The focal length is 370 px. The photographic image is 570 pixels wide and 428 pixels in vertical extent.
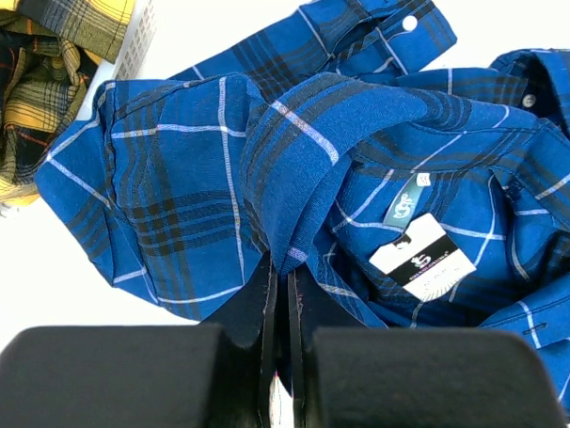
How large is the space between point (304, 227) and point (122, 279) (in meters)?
0.19

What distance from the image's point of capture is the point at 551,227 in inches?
9.71

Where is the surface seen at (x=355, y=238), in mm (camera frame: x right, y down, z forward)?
(44, 15, 227)

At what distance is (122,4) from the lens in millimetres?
256

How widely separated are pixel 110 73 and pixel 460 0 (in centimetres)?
35.5

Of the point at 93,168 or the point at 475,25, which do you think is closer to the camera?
the point at 93,168

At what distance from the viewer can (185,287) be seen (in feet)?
0.83

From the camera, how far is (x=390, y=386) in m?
0.04

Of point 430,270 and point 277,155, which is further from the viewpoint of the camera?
point 430,270

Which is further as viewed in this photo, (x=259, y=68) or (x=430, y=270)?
(x=259, y=68)

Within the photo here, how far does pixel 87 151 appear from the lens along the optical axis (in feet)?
0.73

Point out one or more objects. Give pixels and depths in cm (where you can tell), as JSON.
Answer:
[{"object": "blue shirt", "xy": [177, 173], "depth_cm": 21.5}, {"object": "white basket", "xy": [146, 27]}]

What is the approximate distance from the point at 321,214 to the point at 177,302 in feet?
0.57

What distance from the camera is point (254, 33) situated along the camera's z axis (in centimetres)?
37.0

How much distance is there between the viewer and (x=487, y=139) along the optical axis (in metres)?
0.19

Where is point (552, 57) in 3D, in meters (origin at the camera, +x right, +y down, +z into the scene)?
(0.230, -0.134, 0.309)

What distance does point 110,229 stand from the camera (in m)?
0.25

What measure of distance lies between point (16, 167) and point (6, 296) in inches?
7.97
